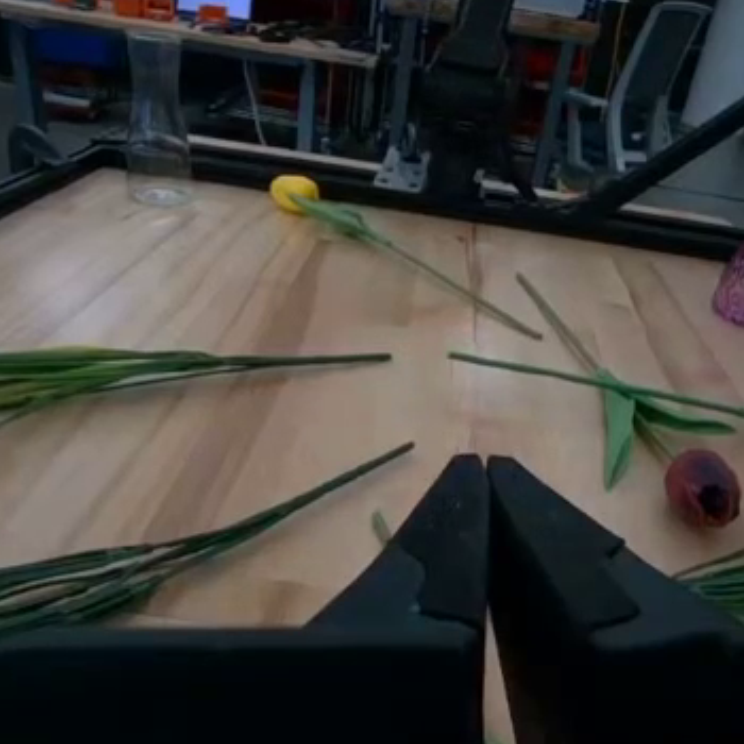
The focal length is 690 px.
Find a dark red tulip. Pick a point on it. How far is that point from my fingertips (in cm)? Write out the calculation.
Where the fingertips would meet: at (493, 494), depth ≈ 11.0 cm
Dark red tulip: at (702, 481), depth ≈ 32.6 cm
Ahead = object depth − fingertip depth = 32.6 − 11.0 = 21.6 cm
Right of the fingertips ≈ 11.9 cm
Down from the fingertips ≈ 3.2 cm
Total distance = √(ahead² + right² + down²) = √(21.6² + 11.9² + 3.2²) = 24.9 cm
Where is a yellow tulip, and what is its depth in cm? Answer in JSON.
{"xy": [290, 186], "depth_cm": 67.0}
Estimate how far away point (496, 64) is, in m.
0.65
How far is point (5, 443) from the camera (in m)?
0.31
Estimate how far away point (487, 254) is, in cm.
63.1
